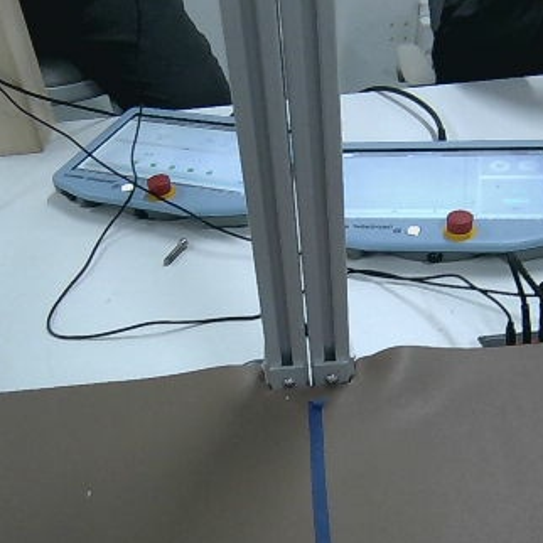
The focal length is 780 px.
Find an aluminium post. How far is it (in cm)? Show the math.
Pixel: (295, 191)
Endpoints: (243, 180), (341, 173)
Apparent size = sqrt((341 - 243)^2 + (180 - 173)^2) = 98 px
True size: about 6.0 cm
Distance = focal length * true size / apparent size = 780 * 6.0 / 98 = 47.8 cm
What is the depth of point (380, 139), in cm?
108.9
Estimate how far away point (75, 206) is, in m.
1.020
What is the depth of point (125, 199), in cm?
96.4
